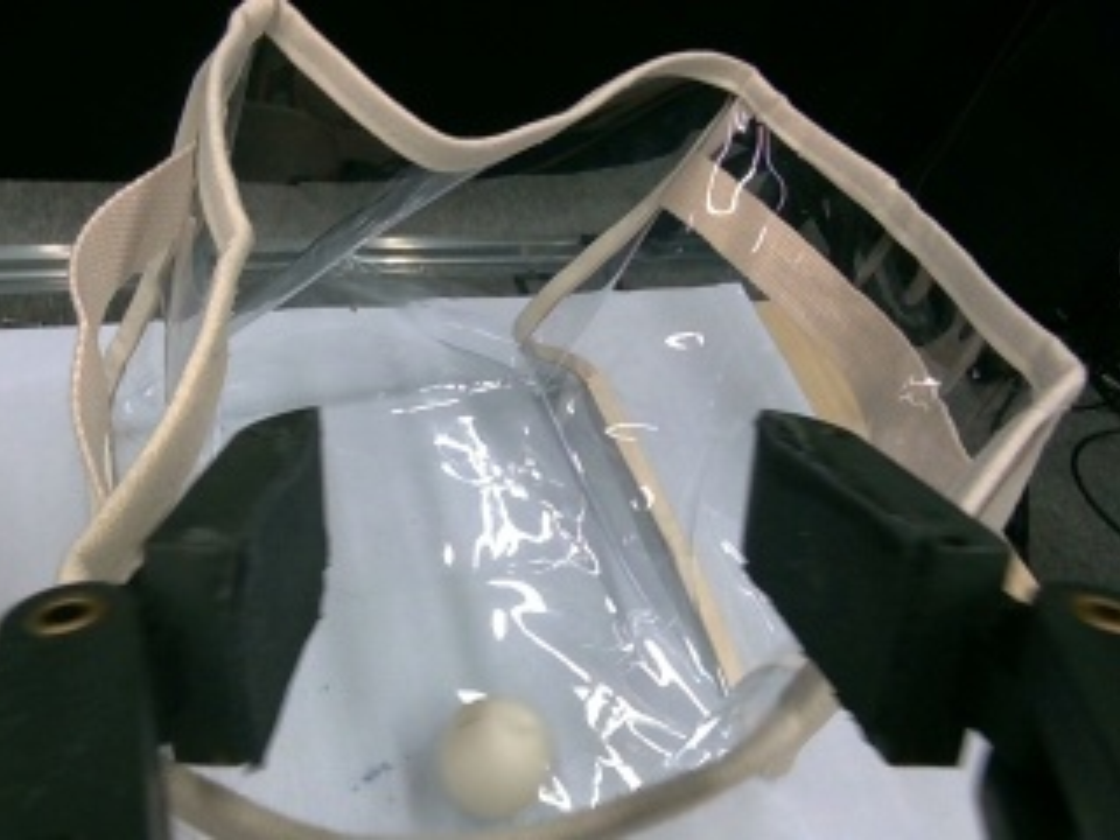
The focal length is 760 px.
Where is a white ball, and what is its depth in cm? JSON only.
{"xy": [495, 747], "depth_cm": 28.1}
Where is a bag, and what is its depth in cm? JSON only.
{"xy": [540, 414], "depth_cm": 39.0}
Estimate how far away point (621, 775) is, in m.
0.30
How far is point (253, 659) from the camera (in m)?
0.07
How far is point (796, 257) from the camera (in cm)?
29.3
